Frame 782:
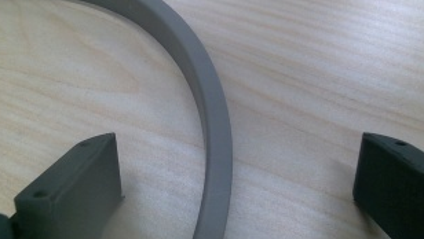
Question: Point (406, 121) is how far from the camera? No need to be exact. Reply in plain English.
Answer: 0.12 meters from the camera.

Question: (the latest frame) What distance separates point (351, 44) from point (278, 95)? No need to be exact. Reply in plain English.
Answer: They're about 0.05 meters apart.

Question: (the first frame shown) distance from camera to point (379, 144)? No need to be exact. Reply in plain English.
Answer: That's 0.08 meters.

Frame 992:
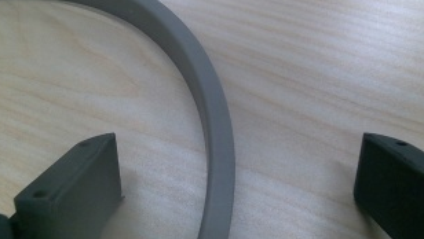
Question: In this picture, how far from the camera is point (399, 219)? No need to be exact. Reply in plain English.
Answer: Roughly 0.07 meters from the viewpoint.

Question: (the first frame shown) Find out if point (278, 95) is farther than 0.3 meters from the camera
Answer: no

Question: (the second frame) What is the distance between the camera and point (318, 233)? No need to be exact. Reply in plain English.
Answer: Looks like 0.09 meters.

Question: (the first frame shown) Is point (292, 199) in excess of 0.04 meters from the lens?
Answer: yes

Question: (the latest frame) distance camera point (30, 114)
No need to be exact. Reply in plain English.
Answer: I'd say 0.12 meters.

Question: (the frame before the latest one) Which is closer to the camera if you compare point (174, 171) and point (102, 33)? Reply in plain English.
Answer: Point (174, 171) is closer.

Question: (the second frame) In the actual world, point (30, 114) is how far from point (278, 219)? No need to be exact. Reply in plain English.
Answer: Approximately 0.10 meters.

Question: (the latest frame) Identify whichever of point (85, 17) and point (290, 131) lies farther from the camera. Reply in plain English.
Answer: That's point (85, 17).

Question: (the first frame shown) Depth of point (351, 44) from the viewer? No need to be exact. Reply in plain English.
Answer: That's 0.14 meters.

